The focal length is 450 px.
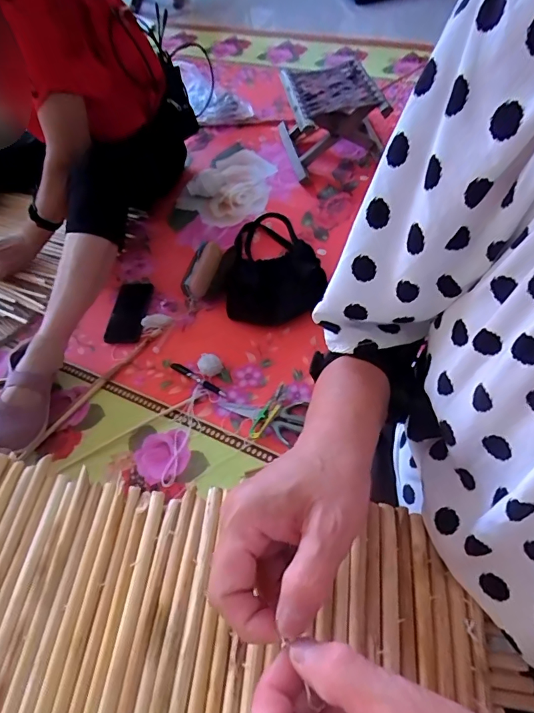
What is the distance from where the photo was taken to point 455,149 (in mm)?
223

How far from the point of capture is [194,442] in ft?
2.65

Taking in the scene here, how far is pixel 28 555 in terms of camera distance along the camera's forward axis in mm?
300

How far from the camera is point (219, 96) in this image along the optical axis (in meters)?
1.38

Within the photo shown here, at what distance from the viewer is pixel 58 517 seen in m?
0.32

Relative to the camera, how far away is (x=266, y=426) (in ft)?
2.62

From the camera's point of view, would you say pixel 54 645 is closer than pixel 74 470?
Yes

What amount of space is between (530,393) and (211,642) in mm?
232

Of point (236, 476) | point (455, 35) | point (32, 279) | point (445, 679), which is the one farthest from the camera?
point (32, 279)

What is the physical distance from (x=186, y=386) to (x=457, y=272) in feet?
2.23

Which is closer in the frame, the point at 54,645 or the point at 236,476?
the point at 54,645

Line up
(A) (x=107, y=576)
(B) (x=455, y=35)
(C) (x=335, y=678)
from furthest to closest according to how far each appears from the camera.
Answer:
(A) (x=107, y=576), (B) (x=455, y=35), (C) (x=335, y=678)

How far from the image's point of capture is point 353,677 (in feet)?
0.60

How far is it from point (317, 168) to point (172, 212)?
0.40 m

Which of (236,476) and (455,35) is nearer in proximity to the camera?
(455,35)

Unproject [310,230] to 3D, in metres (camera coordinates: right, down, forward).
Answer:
(0.106, -0.305, 1.087)

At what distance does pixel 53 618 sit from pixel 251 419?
54.6cm

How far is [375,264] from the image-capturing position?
0.915 ft

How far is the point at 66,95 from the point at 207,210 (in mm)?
399

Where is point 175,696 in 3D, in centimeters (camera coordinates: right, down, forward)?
(-5.2, 19.4, 25.6)

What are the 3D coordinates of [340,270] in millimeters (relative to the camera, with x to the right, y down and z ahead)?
(48, -56, 291)

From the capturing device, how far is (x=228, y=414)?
82.8 centimetres

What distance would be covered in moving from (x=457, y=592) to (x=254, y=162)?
1190 mm
